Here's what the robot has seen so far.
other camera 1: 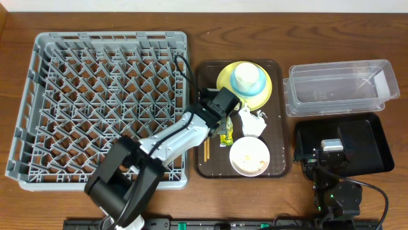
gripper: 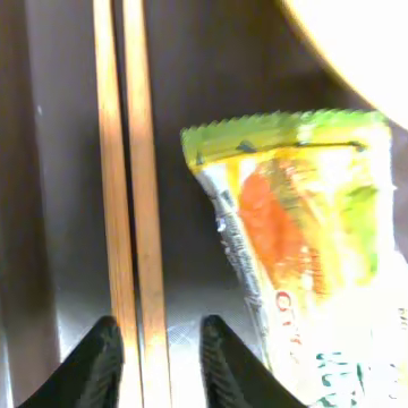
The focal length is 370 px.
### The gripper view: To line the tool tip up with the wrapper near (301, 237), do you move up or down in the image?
Up.

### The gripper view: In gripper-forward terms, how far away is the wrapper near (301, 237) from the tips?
0.019m.

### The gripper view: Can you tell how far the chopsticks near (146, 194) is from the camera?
0.112m.

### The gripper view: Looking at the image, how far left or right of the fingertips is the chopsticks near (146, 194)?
Left: 0.002m.

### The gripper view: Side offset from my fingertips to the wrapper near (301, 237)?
Right: 0.042m.

